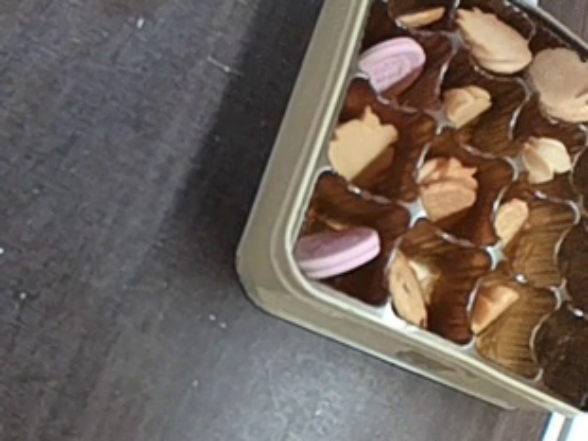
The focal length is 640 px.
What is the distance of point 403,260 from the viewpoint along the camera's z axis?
0.27 metres

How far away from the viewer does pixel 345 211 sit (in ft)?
0.83

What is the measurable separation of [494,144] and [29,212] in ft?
0.68

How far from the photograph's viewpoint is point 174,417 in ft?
0.82

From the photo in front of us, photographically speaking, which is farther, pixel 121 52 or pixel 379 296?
pixel 121 52

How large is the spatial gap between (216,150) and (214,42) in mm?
53

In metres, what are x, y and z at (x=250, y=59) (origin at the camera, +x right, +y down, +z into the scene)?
(-0.019, -0.076, 0.294)

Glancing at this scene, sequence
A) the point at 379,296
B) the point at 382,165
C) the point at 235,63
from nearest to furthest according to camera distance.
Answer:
the point at 379,296
the point at 382,165
the point at 235,63

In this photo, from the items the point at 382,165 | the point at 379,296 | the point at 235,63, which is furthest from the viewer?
the point at 235,63

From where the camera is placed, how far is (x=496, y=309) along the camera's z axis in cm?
27.3

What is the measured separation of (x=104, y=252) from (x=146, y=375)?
5.4 cm

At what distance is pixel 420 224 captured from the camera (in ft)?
0.85

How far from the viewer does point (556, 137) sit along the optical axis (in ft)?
1.00

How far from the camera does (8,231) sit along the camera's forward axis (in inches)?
9.42

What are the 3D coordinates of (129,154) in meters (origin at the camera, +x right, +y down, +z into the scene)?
(-0.069, -0.029, 0.264)

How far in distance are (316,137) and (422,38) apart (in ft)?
0.28

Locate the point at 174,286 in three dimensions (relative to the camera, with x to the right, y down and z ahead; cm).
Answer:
(-5.0, 2.7, 26.1)

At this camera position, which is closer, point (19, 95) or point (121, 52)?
point (19, 95)

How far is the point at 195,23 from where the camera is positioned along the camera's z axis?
0.943ft

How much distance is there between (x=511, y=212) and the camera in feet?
0.94

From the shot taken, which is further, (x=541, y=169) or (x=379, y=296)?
(x=541, y=169)

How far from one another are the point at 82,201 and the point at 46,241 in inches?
0.88
